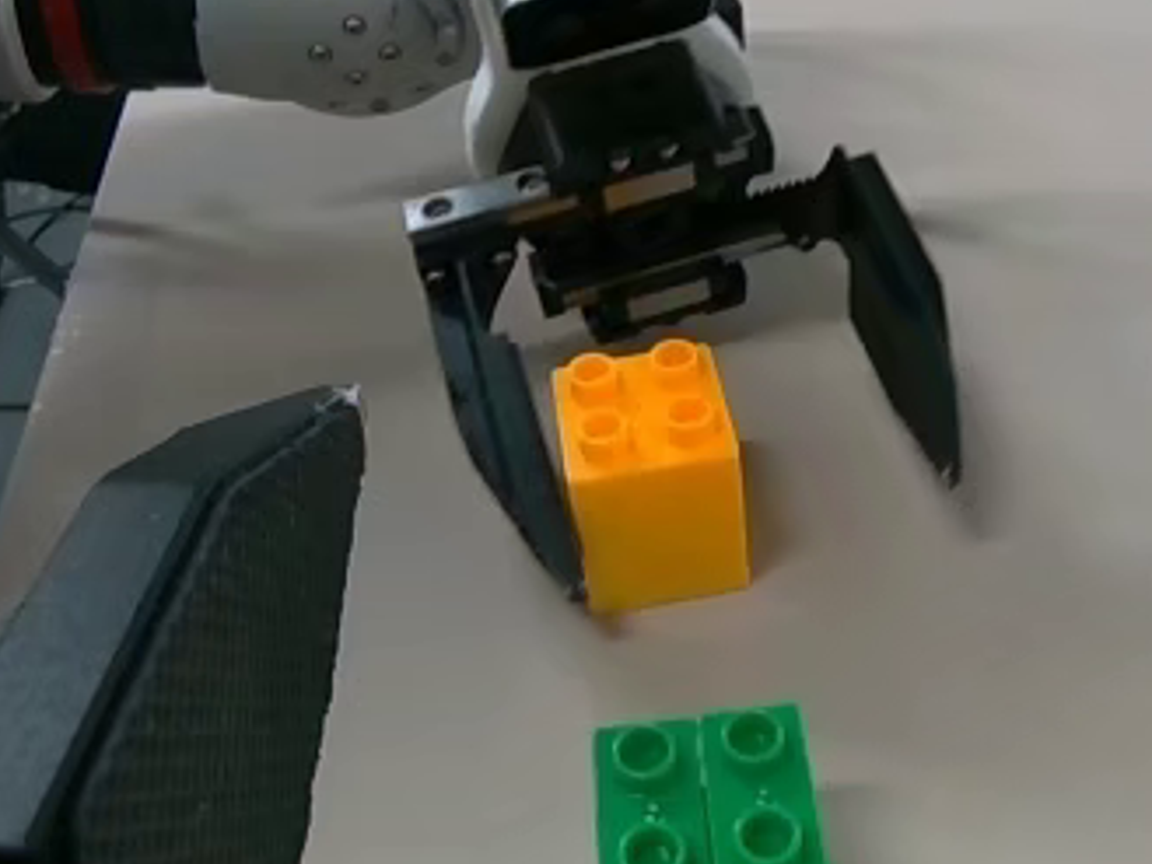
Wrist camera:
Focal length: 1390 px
How much distance separates the camera from the orange-yellow cube near (646, 435) in centimeters? Number only. Answer: 26.6
In the real world, how long is the orange-yellow cube near (646, 435) in centimeters? Number only. Answer: 4.9
Could you tell me the width of the orange-yellow cube near (646, 435) in centimeters? Number only. Answer: 3.2
Quick one: depth of the green cube near (653, 844) in centimeters? Number only. Answer: 19.3
